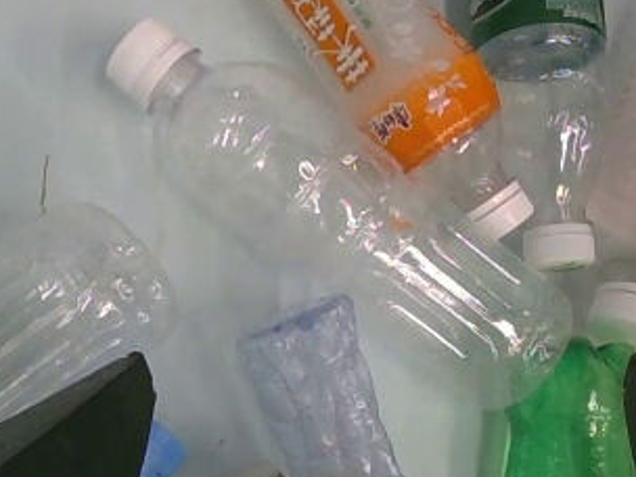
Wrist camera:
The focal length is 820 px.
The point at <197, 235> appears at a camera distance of 34.8 cm.
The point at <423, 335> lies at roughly 32.9 cm from the camera.
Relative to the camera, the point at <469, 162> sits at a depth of 34.8 cm.
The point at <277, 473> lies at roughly 29.4 cm from the camera.
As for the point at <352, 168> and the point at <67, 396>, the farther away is the point at <352, 168>.
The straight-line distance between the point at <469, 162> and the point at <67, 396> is 24.9 cm.
